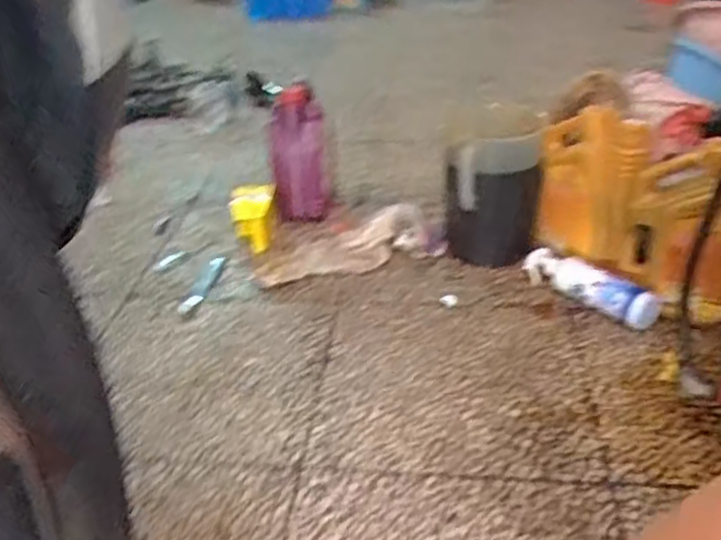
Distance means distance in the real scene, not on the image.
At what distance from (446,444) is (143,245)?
744 mm

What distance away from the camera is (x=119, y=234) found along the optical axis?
1407mm

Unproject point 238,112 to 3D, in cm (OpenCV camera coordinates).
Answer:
(-33.0, -42.4, 193.9)

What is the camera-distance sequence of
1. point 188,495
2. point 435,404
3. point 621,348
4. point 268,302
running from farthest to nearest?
point 268,302
point 621,348
point 435,404
point 188,495

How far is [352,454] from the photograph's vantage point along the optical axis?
0.932 meters

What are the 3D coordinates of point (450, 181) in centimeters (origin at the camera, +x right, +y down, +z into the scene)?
(14.9, -14.7, 119.4)

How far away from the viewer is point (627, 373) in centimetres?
104.8

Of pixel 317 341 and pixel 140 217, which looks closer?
pixel 317 341

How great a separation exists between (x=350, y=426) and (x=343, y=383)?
0.088 m

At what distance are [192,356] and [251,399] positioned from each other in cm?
15.0

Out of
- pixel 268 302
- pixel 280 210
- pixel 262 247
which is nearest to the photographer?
pixel 268 302

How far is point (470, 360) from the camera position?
1089 millimetres

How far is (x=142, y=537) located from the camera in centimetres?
84.2

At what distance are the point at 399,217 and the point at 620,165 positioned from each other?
0.414 m

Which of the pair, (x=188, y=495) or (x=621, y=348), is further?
(x=621, y=348)

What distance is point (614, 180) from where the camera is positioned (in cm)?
114.9

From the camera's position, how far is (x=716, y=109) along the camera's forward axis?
118.8 cm

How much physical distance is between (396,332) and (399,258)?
0.219 meters

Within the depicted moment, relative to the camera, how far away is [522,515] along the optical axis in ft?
2.775

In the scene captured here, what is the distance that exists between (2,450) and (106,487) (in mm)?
88

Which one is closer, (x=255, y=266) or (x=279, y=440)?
(x=279, y=440)

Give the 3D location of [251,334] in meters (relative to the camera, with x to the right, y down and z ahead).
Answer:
(-0.176, 0.104, 1.154)

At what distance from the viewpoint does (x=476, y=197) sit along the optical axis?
1.212 metres
